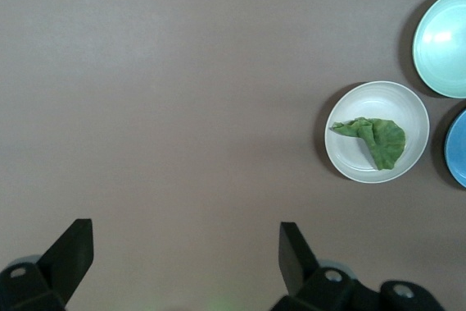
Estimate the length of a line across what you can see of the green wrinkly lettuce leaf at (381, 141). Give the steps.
Real size ≈ 11.6 cm
Opposite edges: (355, 119), (399, 157)
Apparent size = √((399 - 355)² + (157 - 119)²) = 58 px
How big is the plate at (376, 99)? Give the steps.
Real size ≈ 19.7 cm
Opposite edges: (325, 132), (428, 132)
Apparent size = 428 - 325 = 103 px
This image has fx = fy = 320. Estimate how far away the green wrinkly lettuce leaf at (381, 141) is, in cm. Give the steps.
Depth = focal length × real size / apparent size = 320 × 11.6 / 58 = 64.0 cm
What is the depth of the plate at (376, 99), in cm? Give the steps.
Depth = focal length × real size / apparent size = 320 × 19.7 / 103 = 61.2 cm
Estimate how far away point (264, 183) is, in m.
0.64
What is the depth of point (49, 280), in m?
0.11
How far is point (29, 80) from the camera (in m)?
0.61
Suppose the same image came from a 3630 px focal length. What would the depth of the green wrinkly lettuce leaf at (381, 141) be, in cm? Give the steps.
Depth = focal length × real size / apparent size = 3630 × 11.6 / 58 = 726.0 cm
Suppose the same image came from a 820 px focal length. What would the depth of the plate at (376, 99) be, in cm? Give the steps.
Depth = focal length × real size / apparent size = 820 × 19.7 / 103 = 156.8 cm
